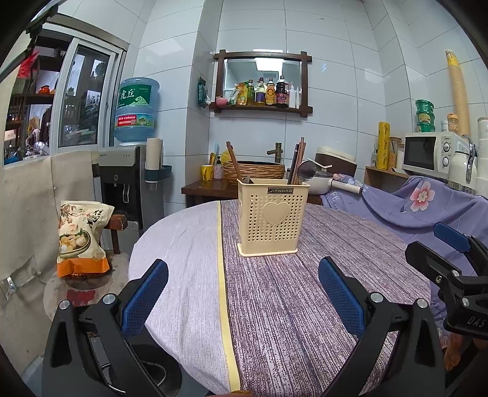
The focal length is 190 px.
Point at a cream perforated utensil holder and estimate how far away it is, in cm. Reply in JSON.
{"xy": [269, 218], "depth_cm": 36.8}
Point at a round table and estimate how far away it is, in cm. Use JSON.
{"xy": [274, 290], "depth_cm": 28.5}
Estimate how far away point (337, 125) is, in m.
1.227
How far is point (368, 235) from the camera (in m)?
0.487
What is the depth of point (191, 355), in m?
0.156
